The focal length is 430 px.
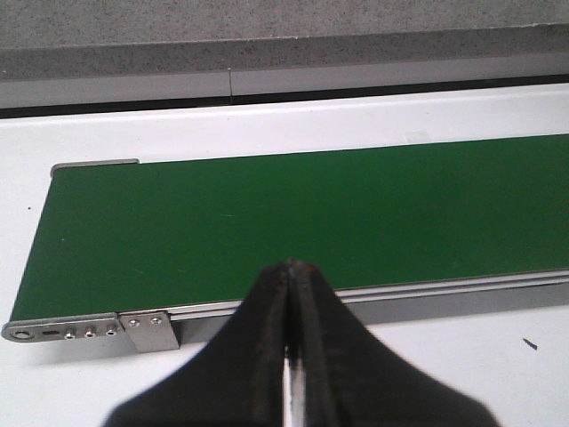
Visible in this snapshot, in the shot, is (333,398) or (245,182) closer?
(333,398)

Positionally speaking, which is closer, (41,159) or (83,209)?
(83,209)

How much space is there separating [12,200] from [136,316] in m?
0.242

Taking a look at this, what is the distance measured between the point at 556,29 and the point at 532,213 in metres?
0.286

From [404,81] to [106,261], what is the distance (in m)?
0.428

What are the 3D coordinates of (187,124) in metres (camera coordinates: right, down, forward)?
(-0.121, -0.086, 0.541)

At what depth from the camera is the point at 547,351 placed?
1.214ft

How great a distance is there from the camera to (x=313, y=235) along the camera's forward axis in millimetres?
359

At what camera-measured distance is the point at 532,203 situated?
38.4 cm

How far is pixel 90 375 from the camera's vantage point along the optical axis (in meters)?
0.350

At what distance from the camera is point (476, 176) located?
40.4 cm

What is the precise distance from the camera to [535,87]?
607 millimetres

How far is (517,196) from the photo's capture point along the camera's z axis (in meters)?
0.389

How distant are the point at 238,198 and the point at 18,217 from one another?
0.781 feet

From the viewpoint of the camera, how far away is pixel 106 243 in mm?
351

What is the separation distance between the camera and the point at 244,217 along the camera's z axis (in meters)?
0.370

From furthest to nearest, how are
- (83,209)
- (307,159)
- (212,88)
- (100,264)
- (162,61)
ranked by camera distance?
(212,88) → (162,61) → (307,159) → (83,209) → (100,264)

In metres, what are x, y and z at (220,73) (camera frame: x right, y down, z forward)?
(-0.079, -0.146, 0.529)

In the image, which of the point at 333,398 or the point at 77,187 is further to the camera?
the point at 77,187

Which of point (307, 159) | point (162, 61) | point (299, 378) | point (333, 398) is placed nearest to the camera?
point (333, 398)

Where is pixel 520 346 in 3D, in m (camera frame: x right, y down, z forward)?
(0.200, 0.129, 0.373)

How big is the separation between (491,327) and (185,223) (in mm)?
279

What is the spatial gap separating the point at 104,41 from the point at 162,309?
0.319 metres
